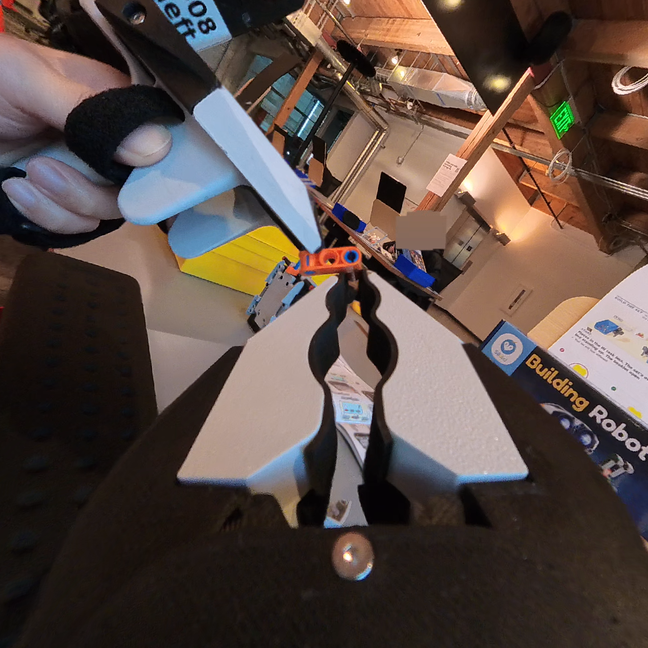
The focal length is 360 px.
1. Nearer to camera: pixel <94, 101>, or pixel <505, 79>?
Pixel <94, 101>
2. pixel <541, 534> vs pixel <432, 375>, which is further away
Pixel <432, 375>
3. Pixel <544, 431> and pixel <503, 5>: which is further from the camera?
Pixel <503, 5>
